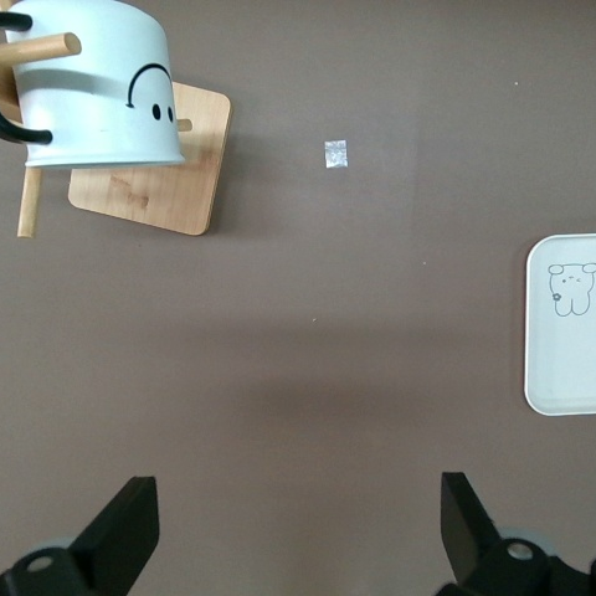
<question>What is the lateral distance, with direction, from the gripper tips to the small white mug at [96, 106]?
(a) 11 cm to the right
(b) 11 cm to the left</question>
<answer>(b)</answer>
<question>How far does the hand need to go straight ahead to be even with the small white mug at [96, 106]?
(a) 5 cm
(b) 1 cm
(c) 10 cm
(d) 3 cm</question>
<answer>(c)</answer>
